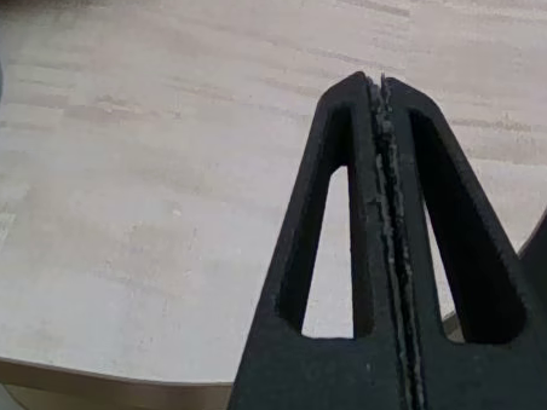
**What's the distance to the spot at (119, 179) from the camera position?**
Roughly 28.6 cm

**Depth of the spot at (277, 108) from the viewer?**
Roughly 31.0 cm

**how far is it the spot at (277, 108) to the spot at (119, 179)**
Roughly 6.9 cm

